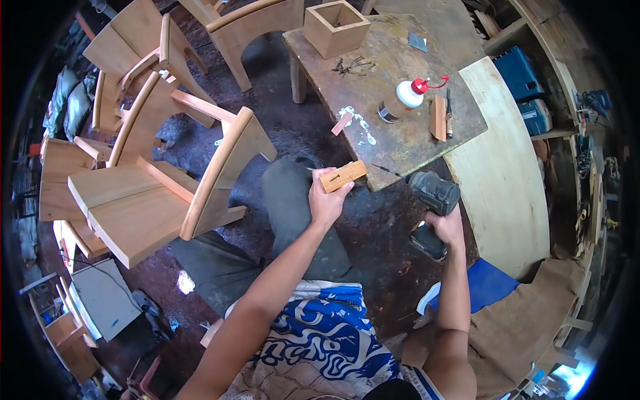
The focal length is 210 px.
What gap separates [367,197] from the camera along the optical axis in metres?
1.105

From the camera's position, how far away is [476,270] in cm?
113.4

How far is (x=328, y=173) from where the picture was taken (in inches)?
17.70

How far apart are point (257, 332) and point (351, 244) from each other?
2.742 feet

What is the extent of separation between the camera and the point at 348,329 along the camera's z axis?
0.324m

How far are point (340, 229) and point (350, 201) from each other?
0.491 ft

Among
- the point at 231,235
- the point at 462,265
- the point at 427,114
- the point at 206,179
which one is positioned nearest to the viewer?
the point at 462,265

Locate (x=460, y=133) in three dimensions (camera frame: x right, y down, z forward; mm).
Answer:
(486, -270, 565)

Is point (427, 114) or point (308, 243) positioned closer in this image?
point (308, 243)

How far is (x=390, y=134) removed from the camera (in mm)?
541

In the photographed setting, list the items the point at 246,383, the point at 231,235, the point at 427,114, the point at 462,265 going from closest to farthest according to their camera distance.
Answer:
the point at 246,383
the point at 462,265
the point at 427,114
the point at 231,235

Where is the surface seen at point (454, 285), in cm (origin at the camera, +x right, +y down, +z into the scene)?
(27.2, 15.4, 33.6)

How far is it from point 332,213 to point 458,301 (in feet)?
1.125

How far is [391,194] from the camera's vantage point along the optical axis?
44.33 inches

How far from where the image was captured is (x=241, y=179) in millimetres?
1011

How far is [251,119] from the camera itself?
0.475 metres

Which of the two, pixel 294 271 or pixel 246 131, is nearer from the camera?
pixel 294 271

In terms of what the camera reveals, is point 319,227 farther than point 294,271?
Yes

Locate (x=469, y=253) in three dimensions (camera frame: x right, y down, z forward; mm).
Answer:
(1038, 307, 1153)

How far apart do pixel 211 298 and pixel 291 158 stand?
2.527ft

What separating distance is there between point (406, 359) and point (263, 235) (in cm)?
125.3

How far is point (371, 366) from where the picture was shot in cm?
22.6

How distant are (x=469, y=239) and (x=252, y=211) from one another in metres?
1.480
